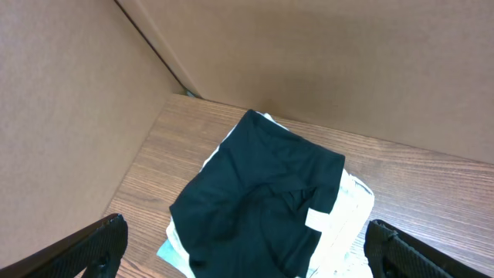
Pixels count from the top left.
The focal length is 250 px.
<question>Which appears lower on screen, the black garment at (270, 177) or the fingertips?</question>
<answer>The fingertips</answer>
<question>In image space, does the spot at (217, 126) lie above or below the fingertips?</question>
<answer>Above</answer>
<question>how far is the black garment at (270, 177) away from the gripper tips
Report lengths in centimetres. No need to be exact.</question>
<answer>Around 30 centimetres</answer>
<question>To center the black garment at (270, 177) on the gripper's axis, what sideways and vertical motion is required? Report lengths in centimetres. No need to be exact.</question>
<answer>4 centimetres right; 15 centimetres down</answer>
